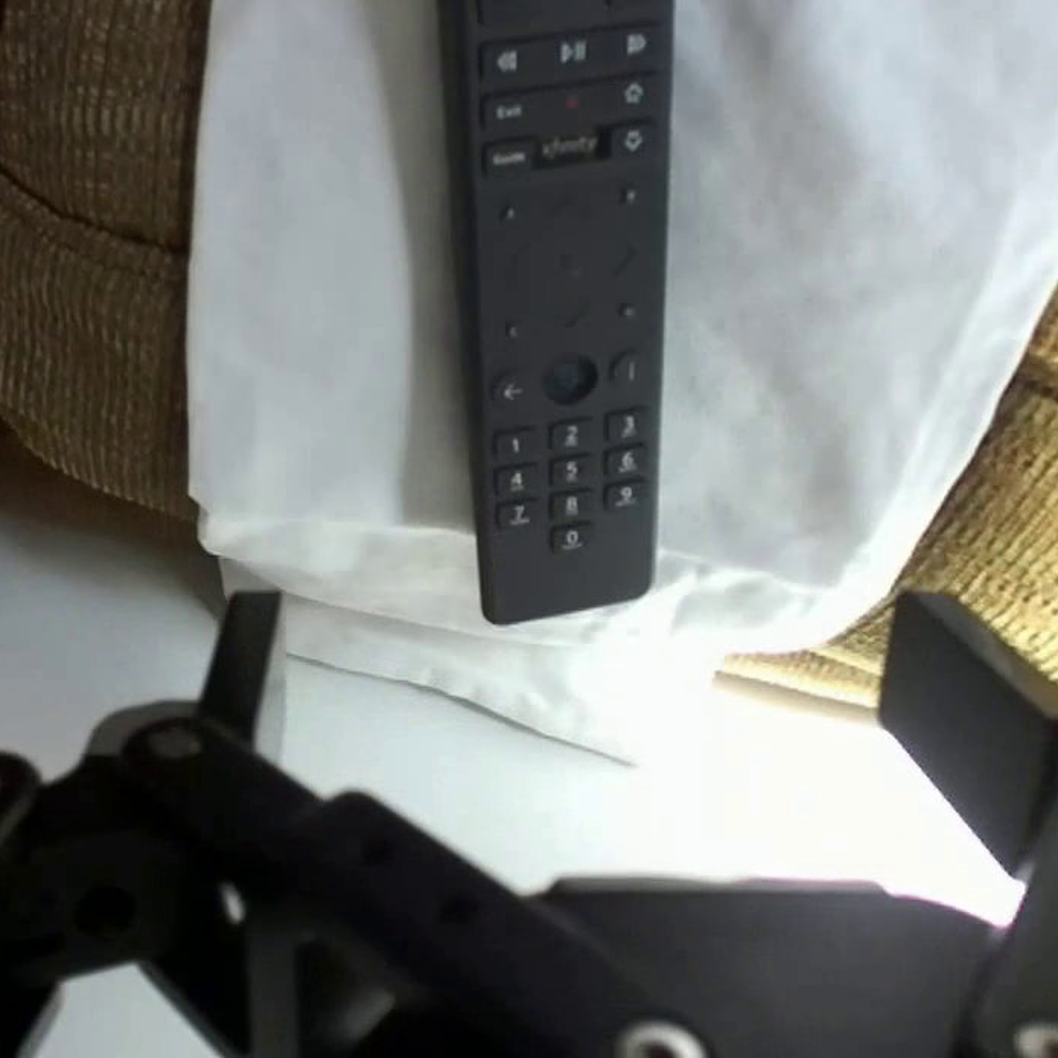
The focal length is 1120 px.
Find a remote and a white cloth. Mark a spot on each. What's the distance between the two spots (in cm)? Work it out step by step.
Remote: at (551, 25), depth ≈ 21.4 cm
White cloth: at (911, 93), depth ≈ 21.9 cm
Gap in the image plane ≈ 7.2 cm
Depth gap = 21.9 - 21.4 = 0.5 cm
Distance = √(gap in the image plane² + depth gap²) = √(7.2² + 0.5²) = 7.2 cm
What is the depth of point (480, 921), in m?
0.08
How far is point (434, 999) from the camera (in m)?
0.08
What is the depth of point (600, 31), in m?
0.21
